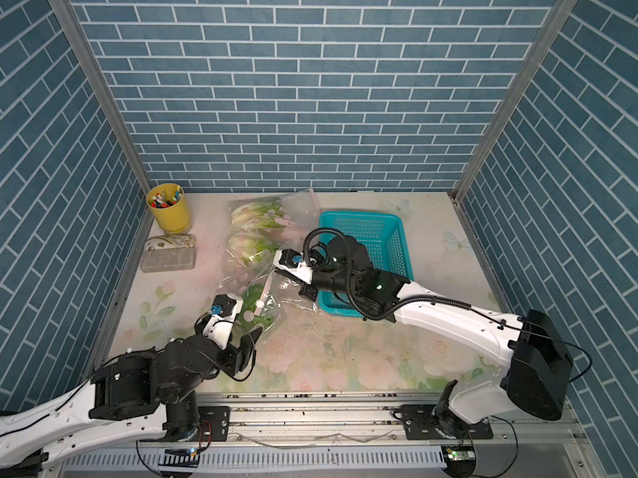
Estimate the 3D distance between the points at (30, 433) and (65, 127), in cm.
67.1
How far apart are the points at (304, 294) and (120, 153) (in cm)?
81.9
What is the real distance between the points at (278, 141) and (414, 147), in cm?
46.8
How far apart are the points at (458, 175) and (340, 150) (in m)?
0.470
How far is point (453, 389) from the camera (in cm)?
66.5
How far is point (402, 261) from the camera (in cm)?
94.7
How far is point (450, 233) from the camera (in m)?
1.125
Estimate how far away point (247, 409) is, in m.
0.786
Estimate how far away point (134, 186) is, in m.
1.158
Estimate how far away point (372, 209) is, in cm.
119.9
